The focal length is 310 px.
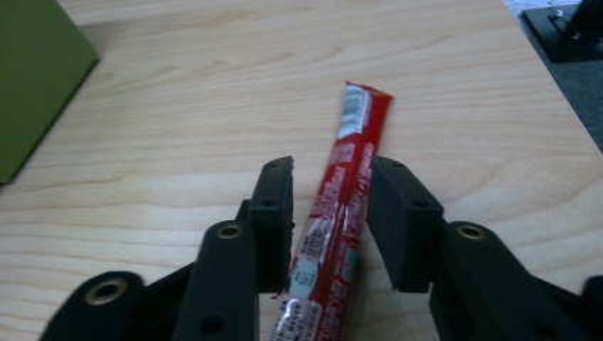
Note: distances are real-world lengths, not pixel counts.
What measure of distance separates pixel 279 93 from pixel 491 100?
0.371 ft

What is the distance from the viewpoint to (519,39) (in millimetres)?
177

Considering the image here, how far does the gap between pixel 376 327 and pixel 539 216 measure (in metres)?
0.076

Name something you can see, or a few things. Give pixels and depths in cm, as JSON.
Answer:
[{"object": "red stick packet", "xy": [356, 134], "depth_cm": 13.6}]

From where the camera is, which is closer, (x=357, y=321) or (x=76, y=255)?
(x=357, y=321)

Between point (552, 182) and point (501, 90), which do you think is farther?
point (501, 90)

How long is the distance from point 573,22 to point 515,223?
135.2 cm

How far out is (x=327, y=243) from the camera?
0.099 m

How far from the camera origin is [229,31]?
235 mm

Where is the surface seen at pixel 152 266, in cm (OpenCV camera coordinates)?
(-6.4, 4.1, 13.2)

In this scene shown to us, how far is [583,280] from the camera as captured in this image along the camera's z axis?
10.3 cm

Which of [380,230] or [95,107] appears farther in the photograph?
[95,107]

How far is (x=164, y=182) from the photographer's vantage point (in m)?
0.158

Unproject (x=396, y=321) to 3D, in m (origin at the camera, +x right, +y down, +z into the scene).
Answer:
(0.032, 0.052, 0.105)

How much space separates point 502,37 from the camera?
180 mm

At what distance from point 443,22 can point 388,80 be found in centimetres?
6.6

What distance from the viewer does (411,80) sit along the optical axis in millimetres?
172

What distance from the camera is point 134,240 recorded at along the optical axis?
0.141m
